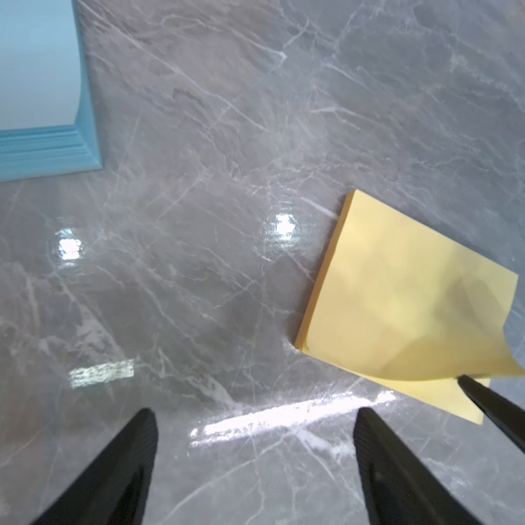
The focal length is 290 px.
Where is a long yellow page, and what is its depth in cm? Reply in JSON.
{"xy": [411, 303], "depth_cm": 14.7}
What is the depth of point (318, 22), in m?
0.149
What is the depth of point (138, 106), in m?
0.132
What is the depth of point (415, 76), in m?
0.159
